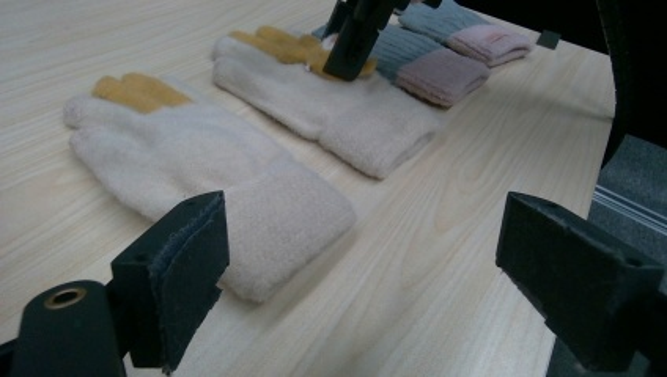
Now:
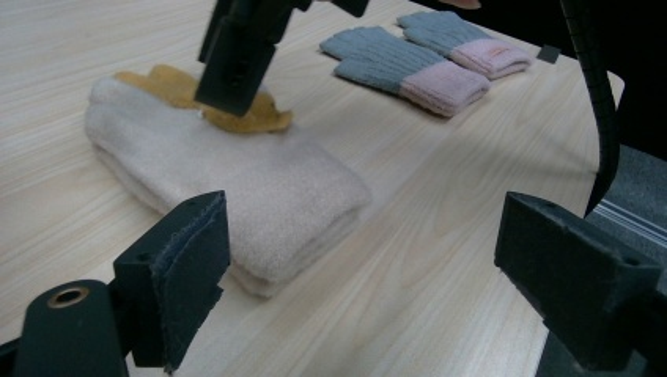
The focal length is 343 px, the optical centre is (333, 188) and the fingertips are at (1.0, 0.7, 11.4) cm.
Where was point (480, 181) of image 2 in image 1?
[482, 173]
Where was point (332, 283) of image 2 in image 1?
[329, 286]
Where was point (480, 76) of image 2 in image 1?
[479, 63]
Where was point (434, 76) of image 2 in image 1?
[432, 64]
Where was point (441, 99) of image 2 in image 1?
[439, 88]
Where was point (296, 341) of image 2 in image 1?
[291, 349]
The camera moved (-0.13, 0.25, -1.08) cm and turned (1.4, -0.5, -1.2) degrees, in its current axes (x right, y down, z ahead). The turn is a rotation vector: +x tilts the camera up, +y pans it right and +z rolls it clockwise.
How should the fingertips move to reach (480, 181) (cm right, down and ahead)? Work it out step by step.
Match in image 1: (482, 173)
Lens distortion: small
With the camera's turn undone = (482, 173) rotated by (-1.4, 0.5, 1.2) degrees = (486, 185)
Parallax in x = 486 - 480 = 6 px, too small to triangulate
Depth ~ 23.6 cm
Right of the camera = (x - centre x) * depth / focal length = (480 - 333) * 23.6 / 343 = 10.1 cm
Down from the camera = (y - centre y) * depth / focal length = (181 - 188) * 23.6 / 343 = -0.5 cm
From the fingertips = (right, down, depth) - fingertips = (10.1, -0.5, 23.6) - (1.0, 0.7, 11.4) = (9.1, -1.2, 12.2) cm
Between the fingers? no
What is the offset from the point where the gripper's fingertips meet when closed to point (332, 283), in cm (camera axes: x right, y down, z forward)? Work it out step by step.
Match in image 1: (329, 286)
Lens distortion: small
With the camera's turn undone = (329, 286) rotated by (-1.4, 0.5, 1.2) degrees = (330, 295)
Parallax in y = 295 - 283 = 12 px
Pixels from centre = 295 - 188 = 107 px
Depth = (focal length * move down - pixels from centre * move ahead) / parallax = (343 * 0.25 - 107 * (-1.08)) / 12 = (85.75 - (-115.56)) / 12 = 201.31 / 12 = 16.8 cm
Right of the camera = (x - centre x) * depth / focal length = (332 - 333) * 16.8 / 343 = 0.0 cm
Down from the camera = (y - centre y) * depth / focal length = (283 - 188) * 16.8 / 343 = 4.7 cm
From the fingertips = (right, down, depth) - fingertips = (0.0, 4.7, 16.8) - (1.0, 0.7, 11.4) = (-1.0, 4.0, 5.4) cm
Between the fingers? no
